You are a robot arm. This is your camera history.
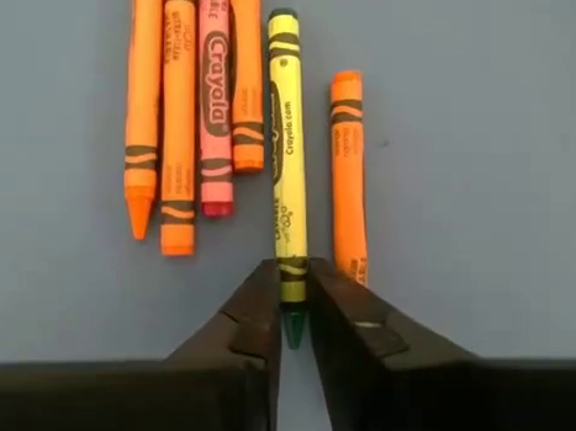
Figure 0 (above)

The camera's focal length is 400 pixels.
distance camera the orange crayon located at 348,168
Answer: Roughly 11.0 centimetres from the viewpoint.
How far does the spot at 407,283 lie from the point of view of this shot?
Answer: I'd say 11.8 centimetres.
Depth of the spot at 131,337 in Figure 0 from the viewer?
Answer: Somewhere near 10.3 centimetres.
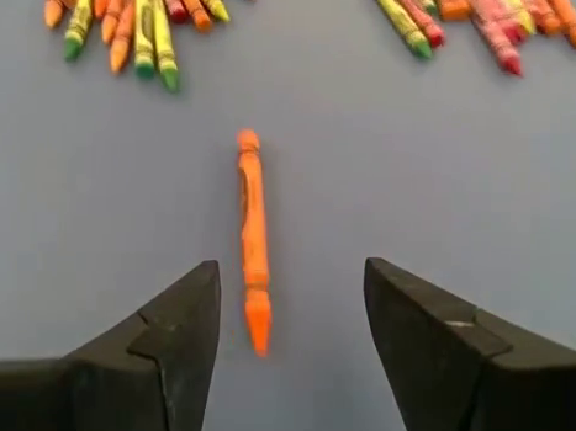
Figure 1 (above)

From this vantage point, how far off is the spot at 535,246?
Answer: It's about 16.7 centimetres away.
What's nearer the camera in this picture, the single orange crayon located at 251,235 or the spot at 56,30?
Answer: That would be the single orange crayon located at 251,235.
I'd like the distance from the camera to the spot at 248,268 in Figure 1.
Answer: Depth: 13.9 centimetres.
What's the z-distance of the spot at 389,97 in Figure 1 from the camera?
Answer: Its depth is about 20.9 centimetres.
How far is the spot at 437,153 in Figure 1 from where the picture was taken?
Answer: Looks like 19.1 centimetres.
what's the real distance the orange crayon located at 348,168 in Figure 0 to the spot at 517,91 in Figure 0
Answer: roughly 6.2 centimetres
